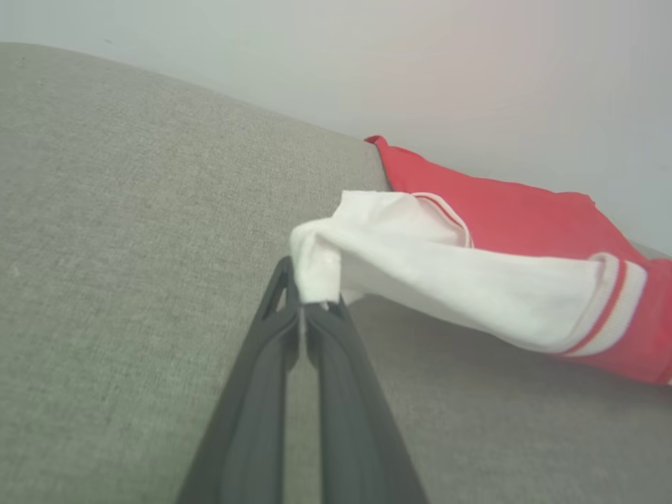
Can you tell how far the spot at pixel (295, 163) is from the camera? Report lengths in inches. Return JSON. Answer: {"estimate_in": 10.7}
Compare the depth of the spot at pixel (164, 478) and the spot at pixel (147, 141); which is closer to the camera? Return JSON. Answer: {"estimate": "spot at pixel (164, 478)"}
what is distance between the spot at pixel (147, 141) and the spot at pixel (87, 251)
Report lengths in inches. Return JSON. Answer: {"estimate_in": 4.1}
